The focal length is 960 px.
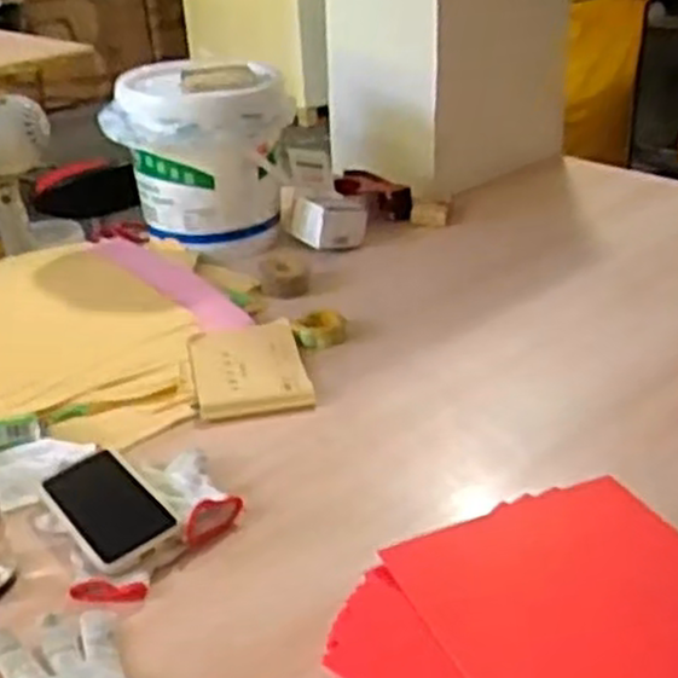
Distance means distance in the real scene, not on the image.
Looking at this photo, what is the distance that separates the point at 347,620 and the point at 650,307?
702mm

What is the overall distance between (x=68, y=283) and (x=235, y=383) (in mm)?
351

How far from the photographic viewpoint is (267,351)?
1.160 meters

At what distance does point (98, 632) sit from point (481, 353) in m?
0.611

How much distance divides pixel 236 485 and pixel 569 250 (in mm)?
671

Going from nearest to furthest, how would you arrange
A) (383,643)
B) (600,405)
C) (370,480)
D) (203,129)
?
(383,643) → (370,480) → (600,405) → (203,129)

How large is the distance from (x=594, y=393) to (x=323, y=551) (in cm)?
42.1

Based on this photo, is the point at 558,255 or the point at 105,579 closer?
the point at 105,579

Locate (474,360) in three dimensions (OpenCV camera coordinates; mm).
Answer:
(168, 27, 1189)

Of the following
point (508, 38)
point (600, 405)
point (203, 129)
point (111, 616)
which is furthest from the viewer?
point (508, 38)

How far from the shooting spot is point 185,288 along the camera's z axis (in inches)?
51.22

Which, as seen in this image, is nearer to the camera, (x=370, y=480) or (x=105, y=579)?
(x=105, y=579)

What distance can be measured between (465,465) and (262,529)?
0.236 metres

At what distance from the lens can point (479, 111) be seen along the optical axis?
1.857 meters

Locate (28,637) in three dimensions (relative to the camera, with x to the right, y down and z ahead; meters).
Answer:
(-0.246, 0.236, 0.754)

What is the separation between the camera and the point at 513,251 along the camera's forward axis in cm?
139.3

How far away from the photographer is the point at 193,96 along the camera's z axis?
53.22 inches

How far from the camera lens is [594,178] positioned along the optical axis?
1.929 metres

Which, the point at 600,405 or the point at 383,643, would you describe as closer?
the point at 383,643

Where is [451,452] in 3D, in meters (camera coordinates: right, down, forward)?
(0.119, 0.120, 1.014)

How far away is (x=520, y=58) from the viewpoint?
1812mm

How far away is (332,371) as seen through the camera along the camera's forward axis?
1133 millimetres

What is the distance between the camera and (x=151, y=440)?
39.65 inches
